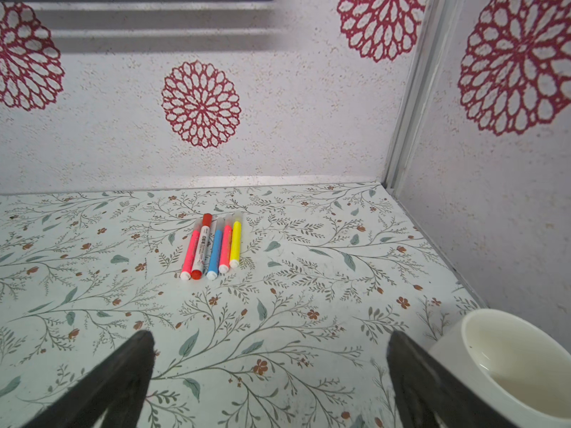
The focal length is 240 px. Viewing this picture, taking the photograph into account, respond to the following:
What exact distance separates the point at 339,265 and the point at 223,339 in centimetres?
20.3

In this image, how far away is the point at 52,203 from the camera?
499 millimetres

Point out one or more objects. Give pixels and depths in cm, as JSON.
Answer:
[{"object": "pens", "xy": [216, 250], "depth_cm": 39.1}, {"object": "mug", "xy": [524, 348], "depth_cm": 22.9}]

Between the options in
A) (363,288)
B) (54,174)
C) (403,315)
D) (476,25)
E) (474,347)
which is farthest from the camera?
(54,174)

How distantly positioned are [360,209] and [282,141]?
0.768ft

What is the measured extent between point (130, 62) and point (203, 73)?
0.144 m

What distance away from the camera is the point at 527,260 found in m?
0.345

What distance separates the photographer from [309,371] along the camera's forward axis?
27.2 cm

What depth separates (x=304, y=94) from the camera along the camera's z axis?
521mm

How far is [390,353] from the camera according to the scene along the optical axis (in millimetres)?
98

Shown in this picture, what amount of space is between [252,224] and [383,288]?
0.810 feet

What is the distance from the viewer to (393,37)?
480mm

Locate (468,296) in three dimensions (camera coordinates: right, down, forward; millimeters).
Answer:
(257, 109, 356)

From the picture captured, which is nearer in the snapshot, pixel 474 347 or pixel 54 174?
pixel 474 347

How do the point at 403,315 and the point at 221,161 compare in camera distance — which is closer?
the point at 403,315

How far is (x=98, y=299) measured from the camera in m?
0.327

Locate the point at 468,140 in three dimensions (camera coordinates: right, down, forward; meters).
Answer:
(0.312, -0.119, 0.428)

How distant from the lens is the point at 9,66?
429 millimetres
